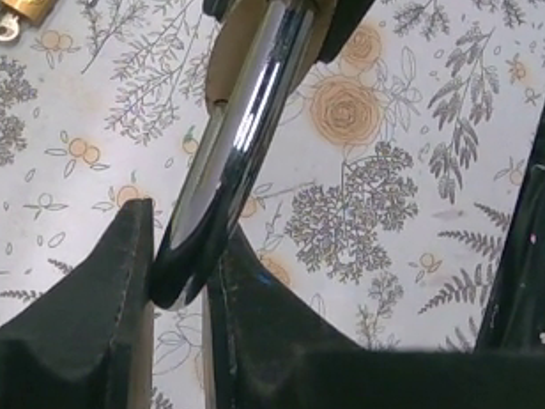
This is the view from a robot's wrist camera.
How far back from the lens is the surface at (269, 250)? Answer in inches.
Approx. 14.4 in
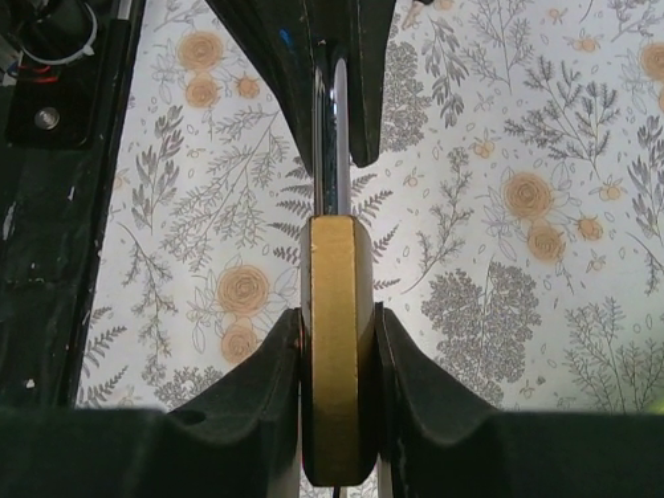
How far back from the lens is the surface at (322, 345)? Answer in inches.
Approx. 3.9 in
